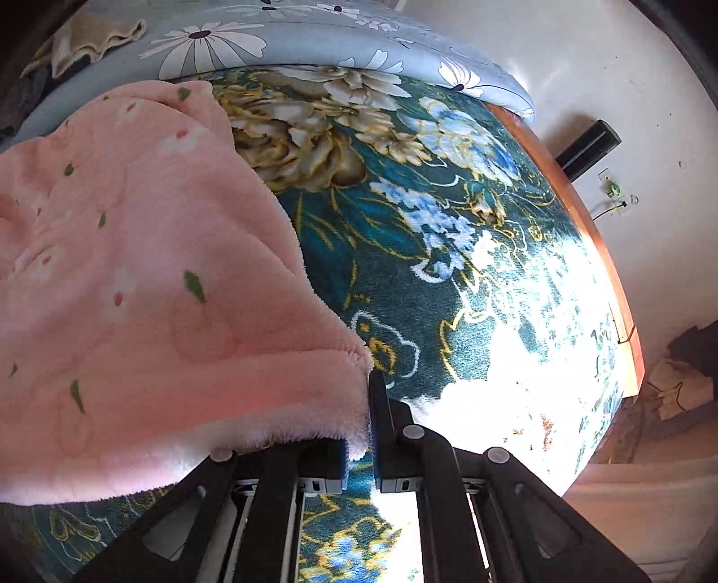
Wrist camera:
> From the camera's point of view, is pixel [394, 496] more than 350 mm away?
No
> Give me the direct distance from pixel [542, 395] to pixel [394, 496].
170 mm
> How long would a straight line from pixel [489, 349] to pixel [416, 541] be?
162 mm
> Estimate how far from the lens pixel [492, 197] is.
283 mm
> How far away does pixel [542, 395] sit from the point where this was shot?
211 mm
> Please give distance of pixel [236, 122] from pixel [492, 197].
297 mm
